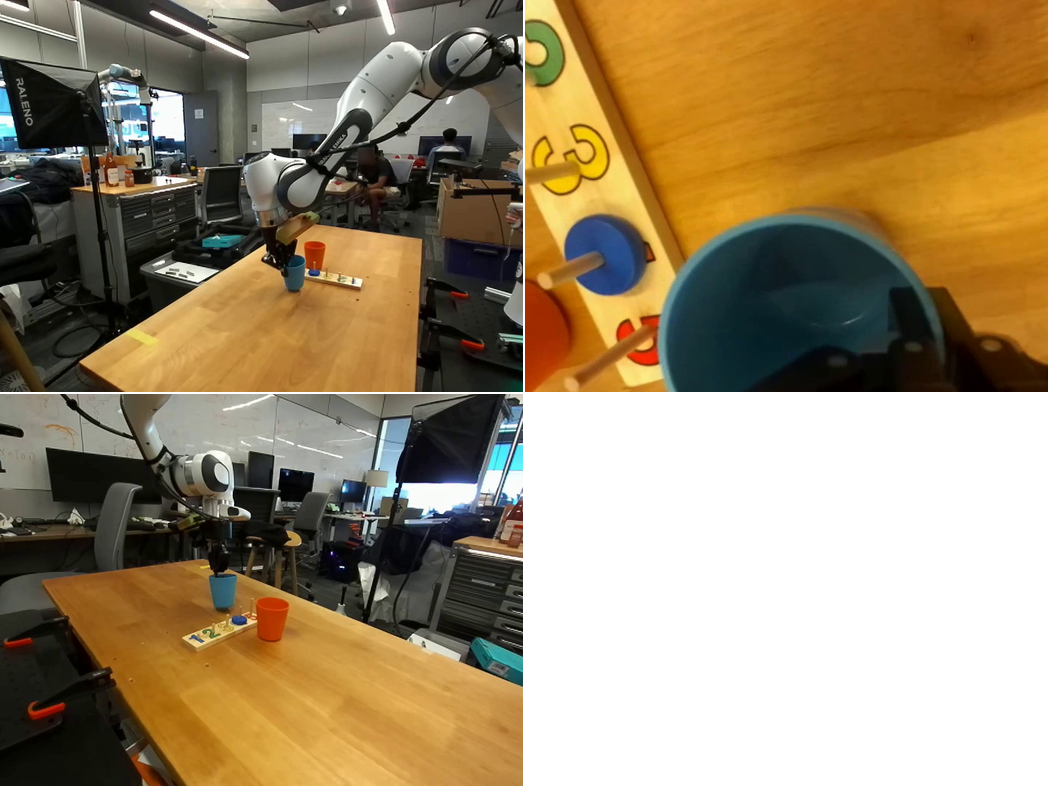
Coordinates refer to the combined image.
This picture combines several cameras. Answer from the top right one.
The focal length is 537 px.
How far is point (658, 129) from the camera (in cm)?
23.9
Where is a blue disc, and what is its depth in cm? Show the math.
Location: (618, 256)
Endpoints: (588, 216), (628, 291)
Size in the image = √((628 − 588)² + (291 − 216)²) = 85 px
Real size ≈ 3.7 cm
Depth = focal length × real size / size in the image = 537 × 3.7 / 85 = 23.4 cm
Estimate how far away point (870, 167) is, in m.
0.221
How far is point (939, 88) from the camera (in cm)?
20.5
